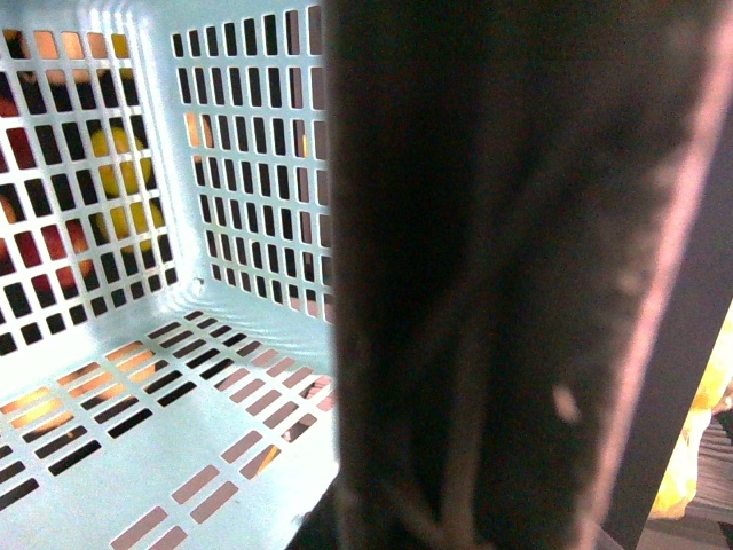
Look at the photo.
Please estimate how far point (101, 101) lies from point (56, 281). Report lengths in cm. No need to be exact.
Around 11 cm.
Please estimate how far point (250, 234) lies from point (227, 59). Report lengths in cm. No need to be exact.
Around 11 cm.
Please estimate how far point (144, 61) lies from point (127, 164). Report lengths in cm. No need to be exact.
Around 6 cm.
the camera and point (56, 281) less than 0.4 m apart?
Yes.
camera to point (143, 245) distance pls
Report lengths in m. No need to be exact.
Around 0.32 m.
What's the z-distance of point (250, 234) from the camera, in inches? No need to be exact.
Around 12 in.
